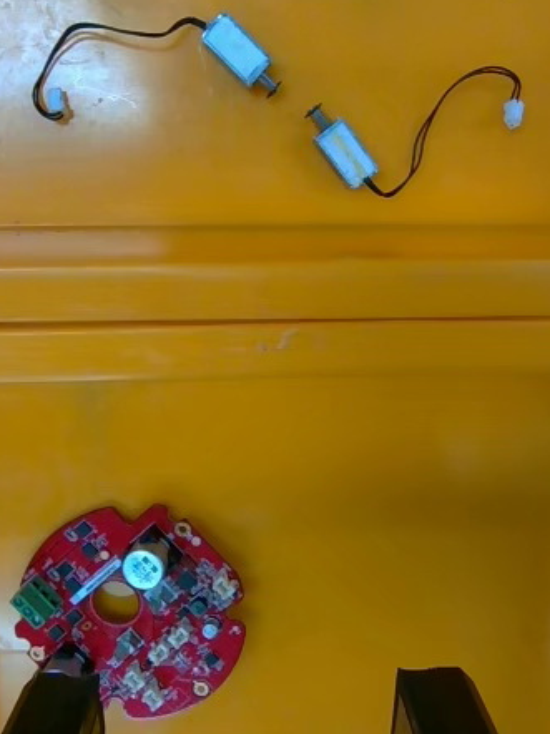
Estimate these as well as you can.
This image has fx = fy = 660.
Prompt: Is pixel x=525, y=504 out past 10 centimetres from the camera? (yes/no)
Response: yes

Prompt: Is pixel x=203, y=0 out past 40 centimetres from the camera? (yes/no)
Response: no

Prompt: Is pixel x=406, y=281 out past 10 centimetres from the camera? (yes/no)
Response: yes

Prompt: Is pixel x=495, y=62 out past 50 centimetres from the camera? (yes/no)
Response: no

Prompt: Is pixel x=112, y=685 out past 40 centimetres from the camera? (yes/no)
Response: no

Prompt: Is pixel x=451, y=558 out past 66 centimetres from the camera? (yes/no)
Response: no

